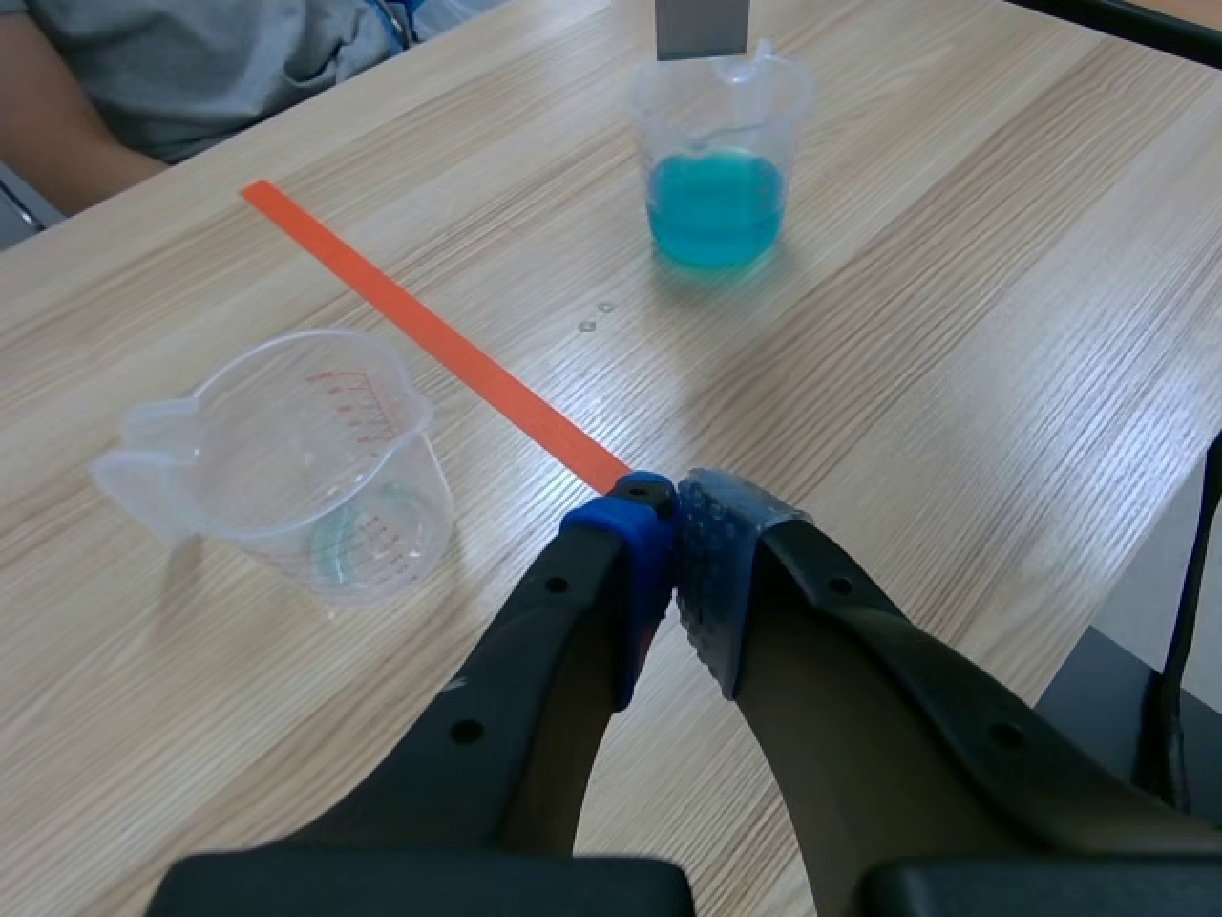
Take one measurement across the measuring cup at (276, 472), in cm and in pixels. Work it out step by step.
Physical size: about 10.5 cm
Edges: (224, 368), (341, 602)
Apparent size = sqrt((341 - 224)^2 + (602 - 368)^2) = 262 px
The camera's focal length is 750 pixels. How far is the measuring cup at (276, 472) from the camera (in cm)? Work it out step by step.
Distance = focal length * physical size / apparent size = 750 * 10.5 / 262 = 30.1 cm
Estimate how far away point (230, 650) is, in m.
0.317
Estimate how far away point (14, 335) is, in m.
0.428
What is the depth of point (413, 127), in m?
0.528
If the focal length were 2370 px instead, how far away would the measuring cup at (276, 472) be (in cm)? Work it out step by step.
Distance = focal length * physical size / apparent size = 2370 * 10.5 / 262 = 95.0 cm
